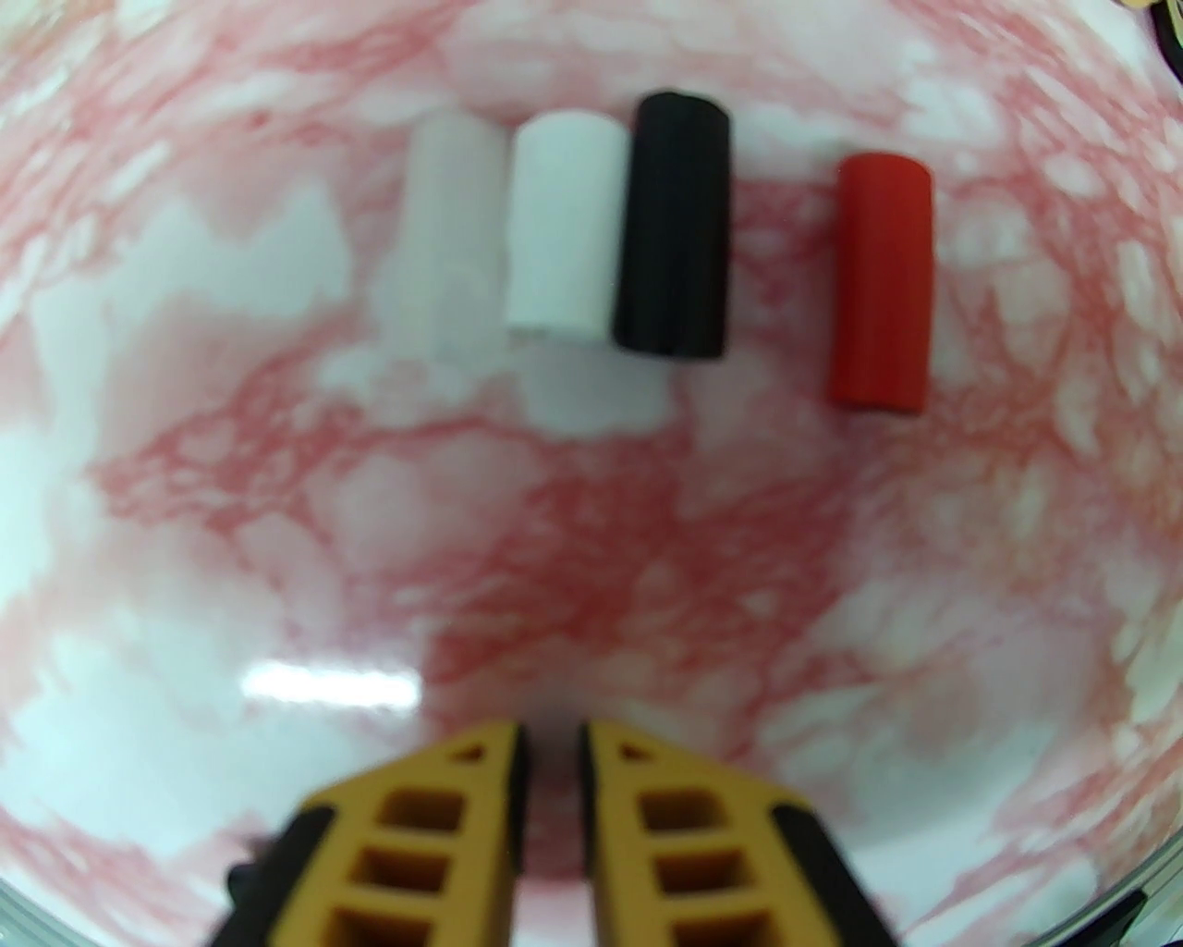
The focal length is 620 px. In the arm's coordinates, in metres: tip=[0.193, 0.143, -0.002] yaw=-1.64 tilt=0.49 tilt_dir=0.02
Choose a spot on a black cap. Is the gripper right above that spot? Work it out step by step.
Black cap: at (676, 254)
Spot straight below the gripper: (570, 745)
Gap right in the image ≈ 0.015 m
Gap up in the image ≈ 0.073 m
Image right, in the arm's axes = (cos(yaw), sin(yaw)) = (cos(-1.64), sin(-1.64)) = (-0.069, -0.998)
Image up, in the arm's axes = (-sin(yaw), cos(yaw)) = (0.998, -0.069)
Move = gap right * image right + gap up * image up = 0.015 * (-0.069, -0.998) + 0.073 * (0.998, -0.069) = (0.072, -0.020) m
New position = tip + move = (0.193, 0.143) + (0.072, -0.020) = (0.265, 0.123) m
Distance to move = sqrt(0.072^2 + (-0.020)^2) = 0.075 m
Lined up (within 0.02 m)? 0.075 >= 0.02, so no
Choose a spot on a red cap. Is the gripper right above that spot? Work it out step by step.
Red cap: at (884, 192)
Spot straight below the gripper: (570, 745)
Gap right in the image ≈ 0.047 m
Gap up in the image ≈ 0.084 m
Image right, in the arm's axes = (cos(yaw), sin(yaw)) = (cos(-1.64), sin(-1.64)) = (-0.069, -0.998)
Image up, in the arm's axes = (-sin(yaw), cos(yaw)) = (0.998, -0.069)
Move = gap right * image right + gap up * image up = 0.047 * (-0.069, -0.998) + 0.084 * (0.998, -0.069) = (0.081, -0.053) m
New position = tip + move = (0.193, 0.143) + (0.081, -0.053) = (0.274, 0.090) m
Distance to move = sqrt(0.081^2 + (-0.053)^2) = 0.097 m
Lined up (within 0.02 m)? 0.097 >= 0.02, so no
